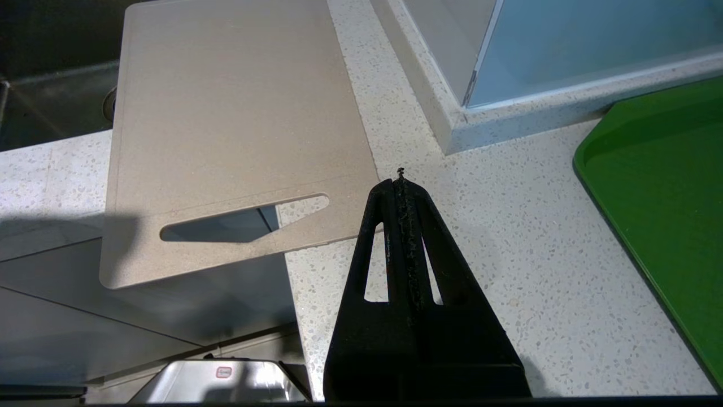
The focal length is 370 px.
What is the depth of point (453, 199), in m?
0.323
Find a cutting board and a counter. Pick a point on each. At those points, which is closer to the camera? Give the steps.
Cutting board: at (237, 130), depth ≈ 35.7 cm
Counter: at (508, 237), depth ≈ 30.3 cm
Comparison: 30.3 < 35.7
Closer to the camera: counter
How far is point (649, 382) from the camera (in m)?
0.244
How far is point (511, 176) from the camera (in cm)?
33.4
